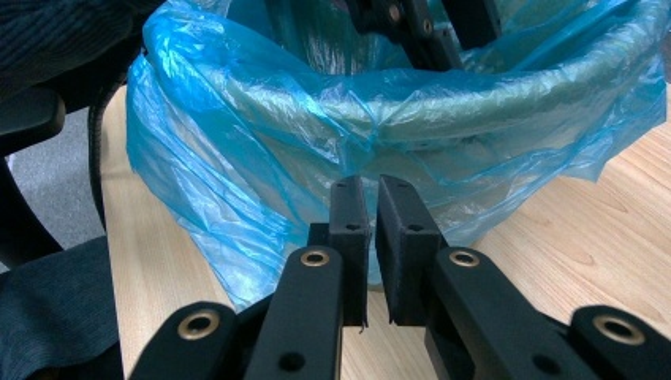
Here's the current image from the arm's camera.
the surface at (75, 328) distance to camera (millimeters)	304
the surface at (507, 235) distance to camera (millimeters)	288
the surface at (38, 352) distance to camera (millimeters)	270
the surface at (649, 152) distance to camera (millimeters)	324
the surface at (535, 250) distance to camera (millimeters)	276
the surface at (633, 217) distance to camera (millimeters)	284
